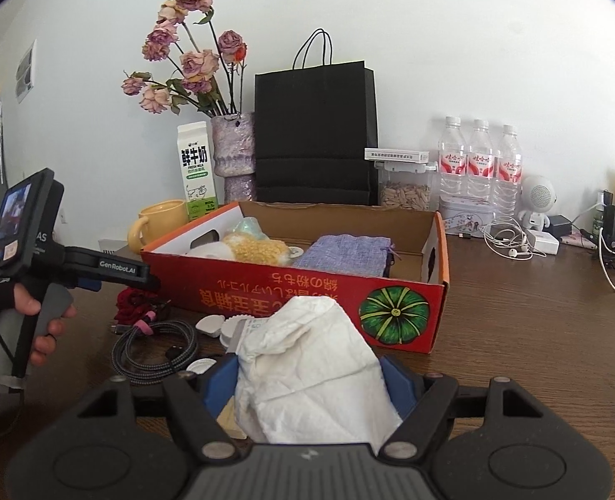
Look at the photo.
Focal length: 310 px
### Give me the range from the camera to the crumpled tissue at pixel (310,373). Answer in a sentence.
Relative to the camera, the crumpled tissue at pixel (310,373) sits at a depth of 120 mm.

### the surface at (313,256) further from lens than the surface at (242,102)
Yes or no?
No.

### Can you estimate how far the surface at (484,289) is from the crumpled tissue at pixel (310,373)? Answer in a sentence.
The straight-line distance between the crumpled tissue at pixel (310,373) and the surface at (484,289) is 316 mm.

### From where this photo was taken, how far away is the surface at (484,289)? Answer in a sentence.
By my estimate, the surface at (484,289) is 345 mm from the camera.

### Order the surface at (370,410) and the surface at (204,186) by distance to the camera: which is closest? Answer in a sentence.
Of the surface at (370,410) and the surface at (204,186), the one in front from the camera's view is the surface at (370,410).

